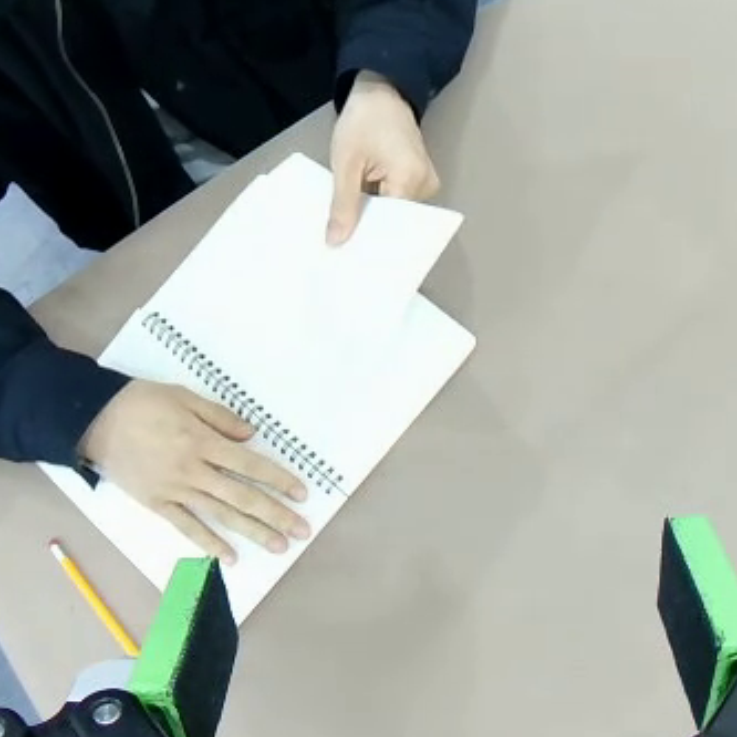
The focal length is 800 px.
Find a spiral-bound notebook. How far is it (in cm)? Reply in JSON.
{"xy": [291, 328], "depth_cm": 57.1}
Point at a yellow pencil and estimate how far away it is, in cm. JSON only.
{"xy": [74, 572], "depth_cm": 55.0}
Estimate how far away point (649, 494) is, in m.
0.52
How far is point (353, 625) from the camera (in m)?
0.52
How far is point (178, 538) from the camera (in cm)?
54.7
